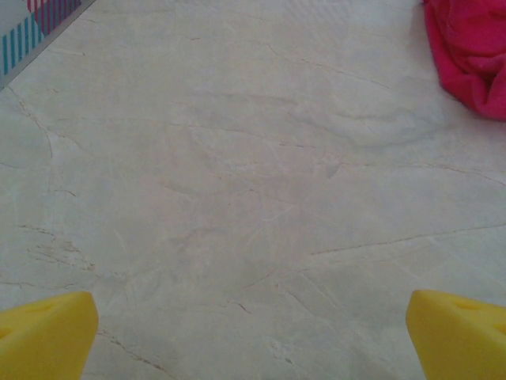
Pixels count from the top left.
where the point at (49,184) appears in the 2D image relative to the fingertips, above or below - Above
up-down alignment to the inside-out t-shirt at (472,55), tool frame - Up 6.4 centimetres
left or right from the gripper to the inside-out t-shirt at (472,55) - Right
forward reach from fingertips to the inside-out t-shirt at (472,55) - 15.1 centimetres
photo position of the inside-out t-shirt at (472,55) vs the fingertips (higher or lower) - Higher
